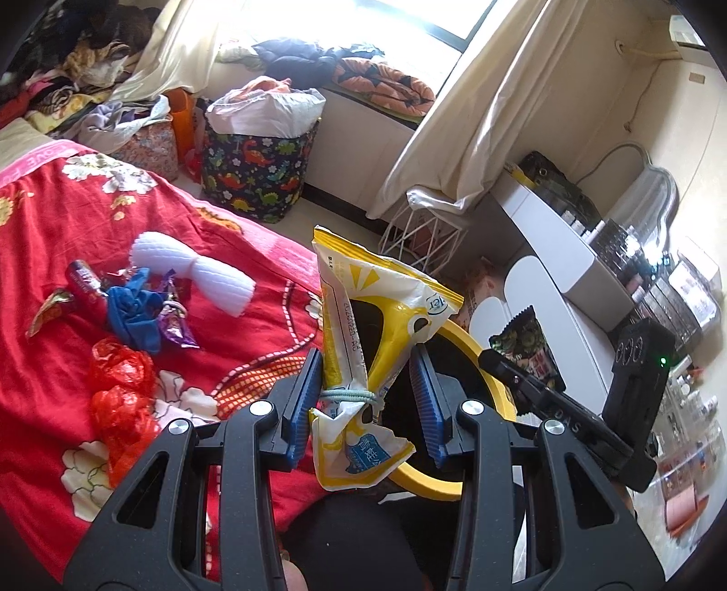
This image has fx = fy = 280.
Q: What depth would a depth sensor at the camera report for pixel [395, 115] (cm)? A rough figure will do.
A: I'd estimate 121 cm.
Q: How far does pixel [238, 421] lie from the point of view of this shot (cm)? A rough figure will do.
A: Roughly 7 cm from the viewpoint.
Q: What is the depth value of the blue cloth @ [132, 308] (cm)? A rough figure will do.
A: Estimated at 17 cm.
